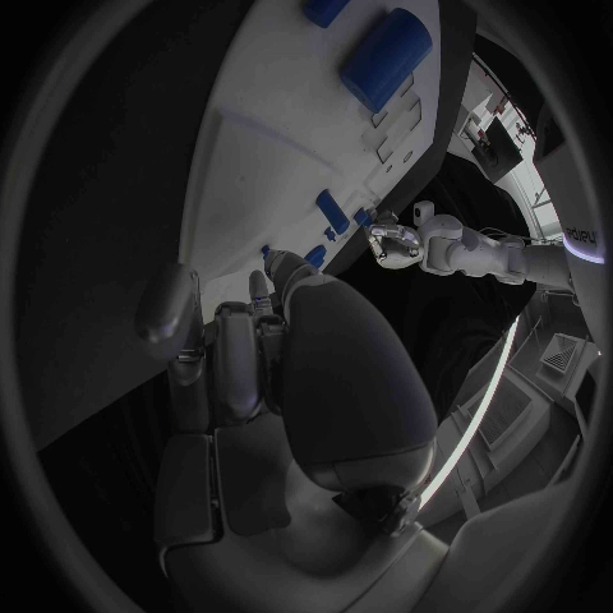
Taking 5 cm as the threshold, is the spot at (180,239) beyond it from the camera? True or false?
True.
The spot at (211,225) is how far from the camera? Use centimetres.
9.6 cm.
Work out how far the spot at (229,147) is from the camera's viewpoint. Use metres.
0.067 m.
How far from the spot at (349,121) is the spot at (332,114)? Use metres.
0.025 m.
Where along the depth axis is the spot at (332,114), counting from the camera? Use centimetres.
9.8 cm.
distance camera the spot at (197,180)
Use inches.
3.0 in.
